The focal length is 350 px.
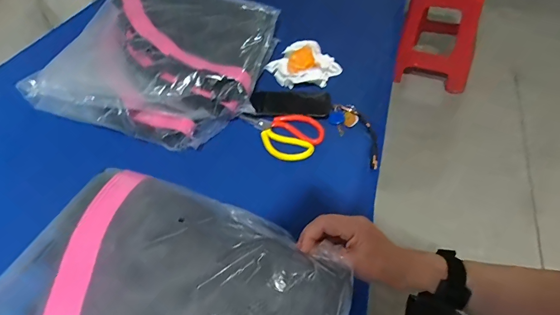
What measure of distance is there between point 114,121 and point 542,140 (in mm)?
1288

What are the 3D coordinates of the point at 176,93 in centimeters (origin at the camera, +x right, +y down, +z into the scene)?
(-18.7, -11.6, 62.4)

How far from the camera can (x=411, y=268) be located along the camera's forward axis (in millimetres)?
431

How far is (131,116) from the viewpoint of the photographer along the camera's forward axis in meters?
0.66

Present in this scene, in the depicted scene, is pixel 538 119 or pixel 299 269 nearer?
pixel 299 269

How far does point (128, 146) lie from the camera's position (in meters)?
0.66

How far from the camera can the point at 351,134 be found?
64.7 centimetres

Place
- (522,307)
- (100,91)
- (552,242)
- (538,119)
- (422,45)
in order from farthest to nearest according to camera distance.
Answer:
(422,45) → (552,242) → (538,119) → (100,91) → (522,307)

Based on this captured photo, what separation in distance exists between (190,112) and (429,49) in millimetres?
2060

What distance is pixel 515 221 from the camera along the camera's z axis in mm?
1281

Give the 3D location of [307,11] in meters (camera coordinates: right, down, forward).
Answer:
(0.099, -0.524, 1.242)

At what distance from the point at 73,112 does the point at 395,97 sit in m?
1.68

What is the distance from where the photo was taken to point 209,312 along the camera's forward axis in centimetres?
33.7

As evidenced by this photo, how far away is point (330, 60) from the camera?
765 millimetres

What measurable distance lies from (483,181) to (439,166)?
0.17 meters

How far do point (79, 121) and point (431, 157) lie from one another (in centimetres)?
109.1

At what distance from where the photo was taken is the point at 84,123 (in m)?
0.67

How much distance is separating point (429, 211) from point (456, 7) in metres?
1.03

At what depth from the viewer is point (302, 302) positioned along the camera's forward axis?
0.37 metres

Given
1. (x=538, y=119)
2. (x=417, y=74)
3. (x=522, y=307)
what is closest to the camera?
(x=522, y=307)

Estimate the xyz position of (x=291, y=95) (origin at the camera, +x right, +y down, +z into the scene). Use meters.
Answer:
(0.025, -0.133, 0.740)

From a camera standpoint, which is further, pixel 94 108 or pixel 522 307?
pixel 94 108

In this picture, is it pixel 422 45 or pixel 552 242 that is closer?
pixel 552 242
